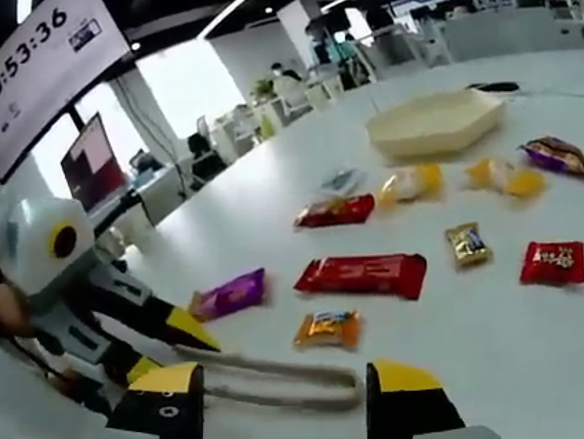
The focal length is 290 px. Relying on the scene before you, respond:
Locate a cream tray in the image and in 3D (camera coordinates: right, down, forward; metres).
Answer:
[435,122], at (0.218, -0.149, 0.388)

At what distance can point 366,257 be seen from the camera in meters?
0.20

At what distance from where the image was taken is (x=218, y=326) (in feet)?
0.77

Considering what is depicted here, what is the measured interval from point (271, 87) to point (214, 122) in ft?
4.19

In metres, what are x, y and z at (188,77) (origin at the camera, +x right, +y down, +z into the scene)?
(-1.879, -2.616, 4.675)

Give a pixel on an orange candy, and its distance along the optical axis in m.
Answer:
(329,329), 0.172 m

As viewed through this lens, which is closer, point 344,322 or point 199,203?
point 344,322

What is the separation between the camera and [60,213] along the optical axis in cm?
14.7

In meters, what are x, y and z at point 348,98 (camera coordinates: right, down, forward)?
(0.200, -0.427, 0.956)

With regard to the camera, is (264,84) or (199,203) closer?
(199,203)

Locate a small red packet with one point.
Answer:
(554, 261)

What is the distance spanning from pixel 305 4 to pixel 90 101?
15.020 feet

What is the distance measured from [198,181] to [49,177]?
2.87 meters

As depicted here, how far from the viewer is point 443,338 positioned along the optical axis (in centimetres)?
13.5

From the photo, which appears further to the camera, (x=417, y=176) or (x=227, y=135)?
(x=227, y=135)

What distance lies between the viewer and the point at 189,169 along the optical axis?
2.31 metres

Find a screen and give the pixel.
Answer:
(39, 60)

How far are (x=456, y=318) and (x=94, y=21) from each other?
0.89 m

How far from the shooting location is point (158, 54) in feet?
14.09

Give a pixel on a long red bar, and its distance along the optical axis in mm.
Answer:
(363,275), 192 mm

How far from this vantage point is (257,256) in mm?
311

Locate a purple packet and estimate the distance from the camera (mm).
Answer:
(232, 294), 243 mm

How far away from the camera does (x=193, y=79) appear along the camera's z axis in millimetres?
4730
